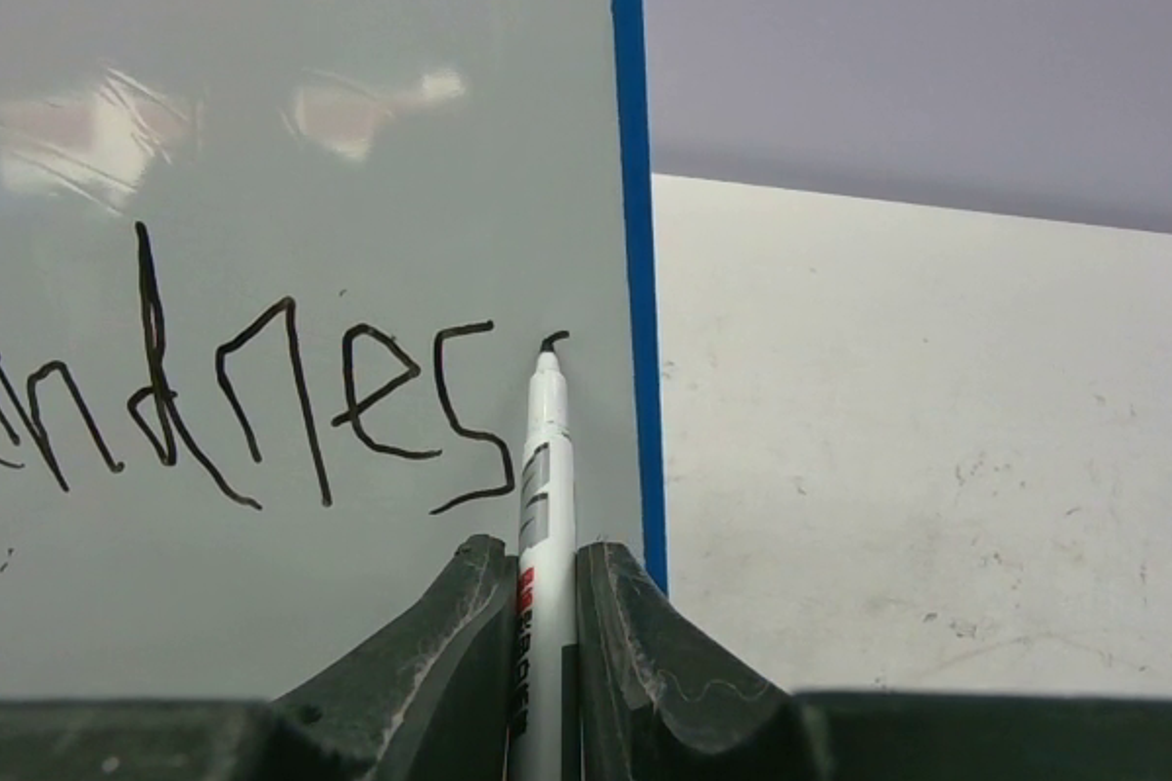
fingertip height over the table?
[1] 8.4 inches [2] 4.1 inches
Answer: 1
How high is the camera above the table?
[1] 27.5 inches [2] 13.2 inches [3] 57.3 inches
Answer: 2
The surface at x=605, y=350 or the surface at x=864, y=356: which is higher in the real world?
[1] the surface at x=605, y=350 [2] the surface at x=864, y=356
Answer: 1
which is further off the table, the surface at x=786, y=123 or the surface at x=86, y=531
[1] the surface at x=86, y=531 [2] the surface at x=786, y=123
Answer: 1
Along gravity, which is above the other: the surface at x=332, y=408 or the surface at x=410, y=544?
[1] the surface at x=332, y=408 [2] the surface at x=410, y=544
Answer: 1
